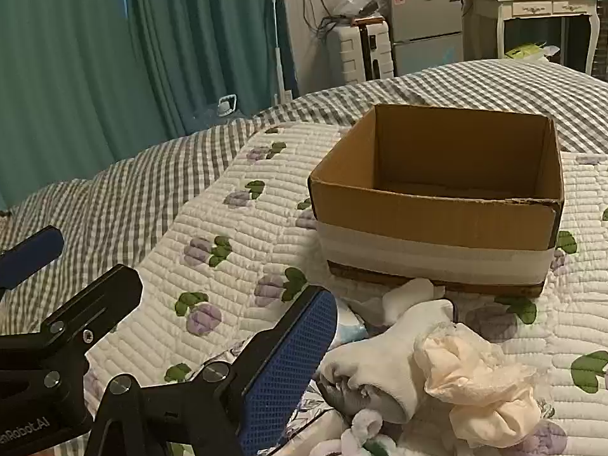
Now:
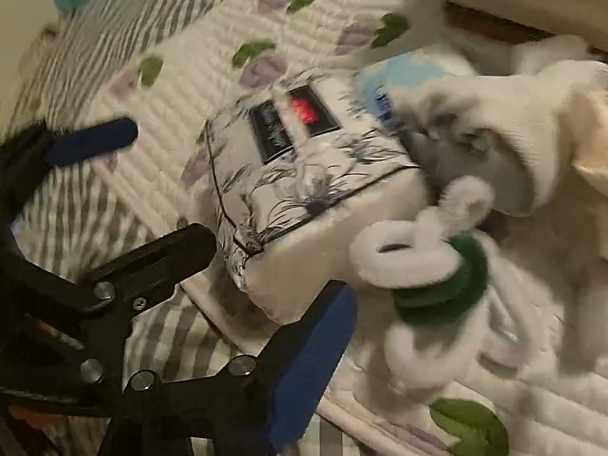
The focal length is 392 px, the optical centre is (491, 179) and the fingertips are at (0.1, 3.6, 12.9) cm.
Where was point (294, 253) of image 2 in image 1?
out of view
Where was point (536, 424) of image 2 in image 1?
out of view
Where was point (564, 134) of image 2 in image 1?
[416, 371]
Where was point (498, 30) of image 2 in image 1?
[372, 277]
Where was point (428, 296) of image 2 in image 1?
out of view
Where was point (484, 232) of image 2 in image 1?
[385, 435]
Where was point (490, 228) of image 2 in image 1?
[388, 430]
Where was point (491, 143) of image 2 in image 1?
[370, 391]
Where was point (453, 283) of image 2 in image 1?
out of view
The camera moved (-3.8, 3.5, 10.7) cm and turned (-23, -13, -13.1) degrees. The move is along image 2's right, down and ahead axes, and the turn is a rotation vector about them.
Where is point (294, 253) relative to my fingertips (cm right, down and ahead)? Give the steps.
In image 1: out of view, so can't triangulate
Depth ≈ 12.2 cm
Right of the camera ≈ -6.8 cm
Down from the camera ≈ 2.6 cm
From the fingertips = (right, down, depth) - fingertips = (-6.8, 2.6, 12.2) - (0.1, 3.6, 12.9) = (-6.9, -1.0, -0.7) cm
Would closing now pinch that exact spot? no
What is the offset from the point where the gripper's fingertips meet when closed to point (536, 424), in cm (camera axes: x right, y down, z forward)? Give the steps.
In image 1: out of view, so can't triangulate
Depth ≈ 13.8 cm
Right of the camera ≈ 1.9 cm
Down from the camera ≈ 10.1 cm
From the fingertips = (right, down, depth) - fingertips = (1.9, 10.1, 13.8) - (0.1, 3.6, 12.9) = (1.8, 6.5, 0.9) cm
Would closing now pinch that exact spot? no
